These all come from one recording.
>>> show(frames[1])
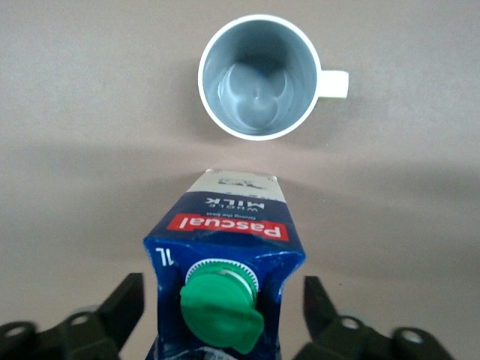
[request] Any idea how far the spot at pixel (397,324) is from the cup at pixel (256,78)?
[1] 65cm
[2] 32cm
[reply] 2
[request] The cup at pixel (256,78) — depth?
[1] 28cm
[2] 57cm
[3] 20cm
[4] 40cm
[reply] 1
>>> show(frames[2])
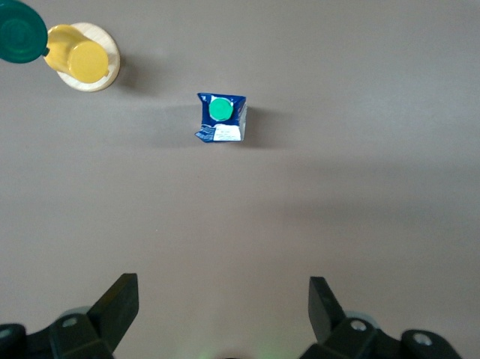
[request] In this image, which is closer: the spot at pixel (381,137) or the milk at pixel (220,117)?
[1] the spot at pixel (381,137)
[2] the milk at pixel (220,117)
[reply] 2
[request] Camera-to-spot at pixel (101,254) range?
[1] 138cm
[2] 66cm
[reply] 2
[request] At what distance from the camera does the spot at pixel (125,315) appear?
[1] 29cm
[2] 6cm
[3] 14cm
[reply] 3
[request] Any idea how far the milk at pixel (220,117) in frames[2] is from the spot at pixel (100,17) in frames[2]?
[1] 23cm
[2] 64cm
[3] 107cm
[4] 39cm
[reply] 4
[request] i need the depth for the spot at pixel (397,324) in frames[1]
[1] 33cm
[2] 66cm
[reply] 1
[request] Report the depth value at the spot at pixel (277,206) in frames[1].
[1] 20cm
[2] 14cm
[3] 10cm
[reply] 1
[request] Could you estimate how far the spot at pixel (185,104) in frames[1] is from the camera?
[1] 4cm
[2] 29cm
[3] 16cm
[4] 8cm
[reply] 2
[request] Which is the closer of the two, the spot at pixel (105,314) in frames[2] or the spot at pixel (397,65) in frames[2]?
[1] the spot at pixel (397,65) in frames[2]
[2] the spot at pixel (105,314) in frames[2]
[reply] 2
